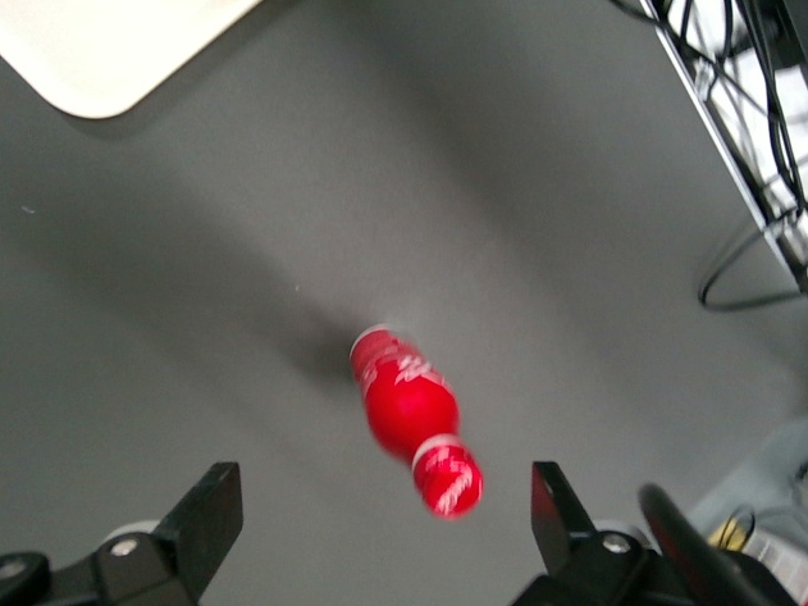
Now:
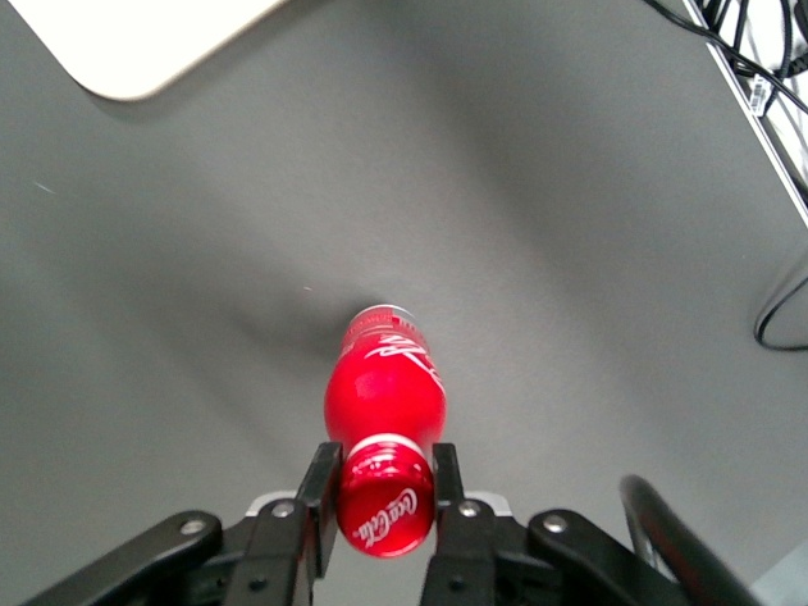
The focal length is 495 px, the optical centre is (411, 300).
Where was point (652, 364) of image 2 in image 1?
[610, 332]
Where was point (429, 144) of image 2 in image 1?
[402, 143]
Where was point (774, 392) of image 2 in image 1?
[714, 347]
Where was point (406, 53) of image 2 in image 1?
[375, 54]
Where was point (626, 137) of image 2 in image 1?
[585, 125]
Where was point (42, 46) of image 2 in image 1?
[6, 65]
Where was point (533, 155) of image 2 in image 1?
[499, 148]
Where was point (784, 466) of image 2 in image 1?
[722, 410]
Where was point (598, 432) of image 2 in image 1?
[565, 395]
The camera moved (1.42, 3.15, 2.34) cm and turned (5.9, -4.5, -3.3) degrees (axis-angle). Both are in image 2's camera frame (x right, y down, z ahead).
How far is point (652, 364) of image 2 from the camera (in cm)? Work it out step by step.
Same point in image 1: (610, 332)
Lens distortion: small
Corrected for the turn = (610, 332) rotated by (-5.9, 4.5, 3.3) degrees = (656, 399)
Shift in y = 399 - 364 = 35 px
Pixels from centre = 399 - 300 = 99 px
Depth = (focal length × move down - pixels from centre × move ahead) / shift = (495 × 3.15 - 99 × 2.34) / 35 = (1559.25 - 231.66) / 35 = 1327.59 / 35 = 37.9 cm
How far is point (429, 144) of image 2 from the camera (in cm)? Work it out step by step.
Same point in image 1: (402, 143)
Lens distortion: small
Corrected for the turn = (402, 143) rotated by (-5.9, 4.5, 3.3) degrees = (448, 198)
Shift in y = 198 - 144 = 54 px
Pixels from centre = 198 - 300 = -102 px
Depth = (focal length × move down - pixels from centre × move ahead) / shift = (495 × 3.15 - (-102) × 2.34) / 54 = (1559.25 - (-238.68)) / 54 = 1797.93 / 54 = 33.3 cm
